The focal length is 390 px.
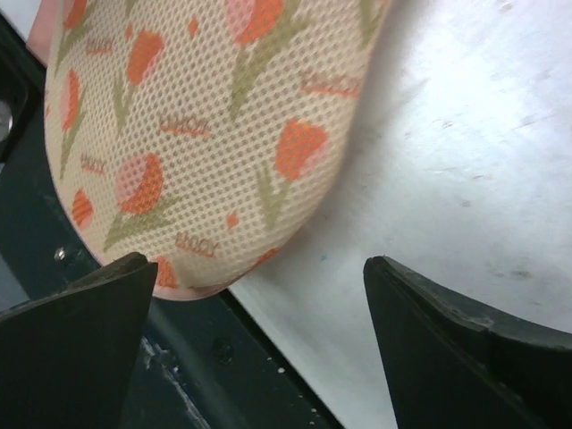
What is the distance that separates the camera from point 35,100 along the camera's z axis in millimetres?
255

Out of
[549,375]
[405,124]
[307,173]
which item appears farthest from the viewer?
[405,124]

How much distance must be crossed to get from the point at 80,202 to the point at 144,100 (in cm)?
6.4

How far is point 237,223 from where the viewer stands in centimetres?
14.9

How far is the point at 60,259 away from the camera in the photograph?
25.8 cm

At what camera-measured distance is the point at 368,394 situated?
181mm

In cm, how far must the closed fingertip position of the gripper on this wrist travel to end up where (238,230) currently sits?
1.4

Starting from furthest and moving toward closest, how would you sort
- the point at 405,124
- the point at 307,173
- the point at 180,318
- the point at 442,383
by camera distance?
the point at 180,318 > the point at 405,124 > the point at 307,173 > the point at 442,383

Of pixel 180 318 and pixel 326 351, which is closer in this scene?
pixel 326 351

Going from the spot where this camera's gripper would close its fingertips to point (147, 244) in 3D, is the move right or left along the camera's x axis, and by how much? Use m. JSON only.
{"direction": "left", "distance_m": 0.048}

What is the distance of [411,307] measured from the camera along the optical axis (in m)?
0.105

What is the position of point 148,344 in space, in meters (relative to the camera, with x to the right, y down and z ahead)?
(-0.084, 0.079, 0.232)

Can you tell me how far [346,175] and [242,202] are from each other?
0.054 meters

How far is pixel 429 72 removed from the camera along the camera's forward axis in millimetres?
160

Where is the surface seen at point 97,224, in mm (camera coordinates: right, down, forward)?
(-88, 5, 176)

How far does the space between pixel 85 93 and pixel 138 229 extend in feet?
0.237

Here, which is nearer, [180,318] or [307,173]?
[307,173]

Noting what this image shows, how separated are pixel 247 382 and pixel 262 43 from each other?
16.7cm

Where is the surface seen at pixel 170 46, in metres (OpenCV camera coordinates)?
(-0.045, -0.066, 0.149)

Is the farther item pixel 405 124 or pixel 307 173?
pixel 405 124

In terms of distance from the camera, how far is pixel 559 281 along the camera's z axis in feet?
0.485

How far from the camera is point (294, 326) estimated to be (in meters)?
0.194

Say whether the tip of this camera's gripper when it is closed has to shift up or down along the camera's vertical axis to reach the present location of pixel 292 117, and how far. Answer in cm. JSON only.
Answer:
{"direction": "up", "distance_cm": 5.2}

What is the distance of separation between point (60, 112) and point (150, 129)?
7.4 cm

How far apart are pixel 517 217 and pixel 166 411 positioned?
0.214 metres

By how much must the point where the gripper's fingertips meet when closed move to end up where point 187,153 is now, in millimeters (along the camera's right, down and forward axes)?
(-28, -42, 2)

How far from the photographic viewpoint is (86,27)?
0.176 m
